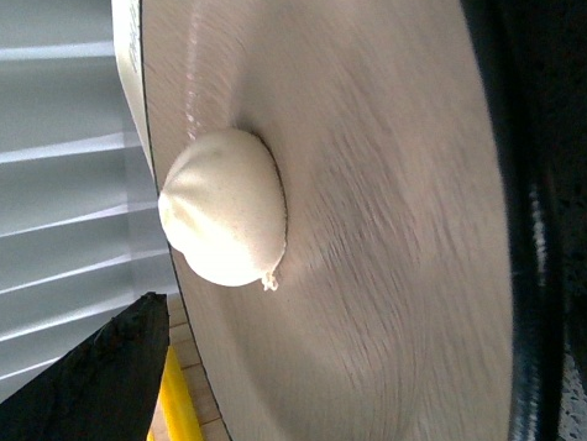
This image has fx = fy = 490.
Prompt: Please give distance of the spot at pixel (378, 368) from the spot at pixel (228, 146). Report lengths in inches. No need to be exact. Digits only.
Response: 3

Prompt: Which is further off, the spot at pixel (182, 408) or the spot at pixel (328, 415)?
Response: spot at pixel (182, 408)

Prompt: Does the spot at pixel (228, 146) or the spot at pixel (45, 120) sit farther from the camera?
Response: spot at pixel (45, 120)

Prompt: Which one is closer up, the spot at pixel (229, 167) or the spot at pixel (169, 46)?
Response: spot at pixel (229, 167)

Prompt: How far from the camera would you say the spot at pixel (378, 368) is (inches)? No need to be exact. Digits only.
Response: 5

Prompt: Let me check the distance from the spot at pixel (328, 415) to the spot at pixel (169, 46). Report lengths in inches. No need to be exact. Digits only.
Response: 6

